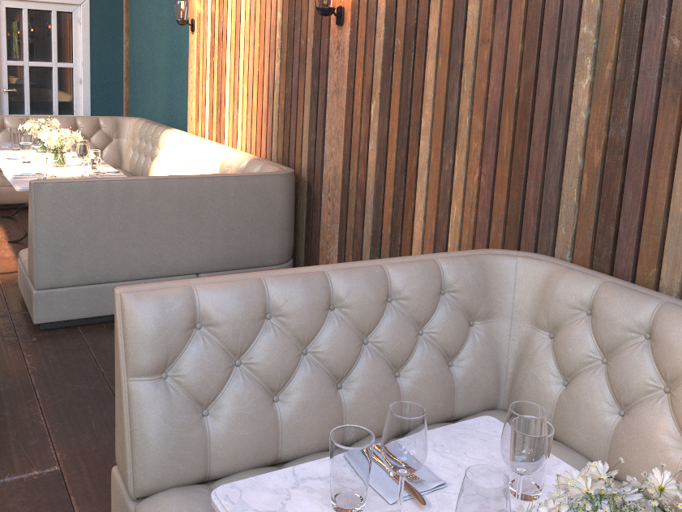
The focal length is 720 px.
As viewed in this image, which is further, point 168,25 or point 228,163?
point 168,25

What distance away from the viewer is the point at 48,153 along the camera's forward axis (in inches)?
193

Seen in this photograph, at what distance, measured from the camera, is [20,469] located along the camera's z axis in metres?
2.76

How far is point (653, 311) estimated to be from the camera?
2.40 metres

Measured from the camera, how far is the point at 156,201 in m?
4.17

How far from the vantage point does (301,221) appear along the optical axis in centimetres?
490

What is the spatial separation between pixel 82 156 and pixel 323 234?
181 cm

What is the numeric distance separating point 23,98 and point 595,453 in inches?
315

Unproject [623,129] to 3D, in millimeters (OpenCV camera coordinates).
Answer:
(1027, -461, 2612)

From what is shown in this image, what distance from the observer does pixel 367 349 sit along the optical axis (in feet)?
8.35

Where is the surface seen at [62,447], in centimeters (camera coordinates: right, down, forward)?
(-111, 76, 292)

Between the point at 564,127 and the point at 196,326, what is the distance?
64.3 inches

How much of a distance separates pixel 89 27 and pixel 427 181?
6497mm

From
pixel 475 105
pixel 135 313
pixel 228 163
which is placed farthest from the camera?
pixel 228 163

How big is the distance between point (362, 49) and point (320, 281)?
2.05 meters

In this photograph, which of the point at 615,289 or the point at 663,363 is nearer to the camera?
the point at 663,363

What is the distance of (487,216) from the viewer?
10.8 ft

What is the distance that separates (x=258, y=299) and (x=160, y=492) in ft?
2.09

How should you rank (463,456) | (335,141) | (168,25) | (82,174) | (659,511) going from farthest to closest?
(168,25), (82,174), (335,141), (659,511), (463,456)

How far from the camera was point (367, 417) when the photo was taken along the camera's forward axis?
8.23ft

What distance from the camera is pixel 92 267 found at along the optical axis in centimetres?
408

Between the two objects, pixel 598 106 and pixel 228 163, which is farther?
pixel 228 163

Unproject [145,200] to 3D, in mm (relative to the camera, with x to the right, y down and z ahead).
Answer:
(-1138, -320, 4135)
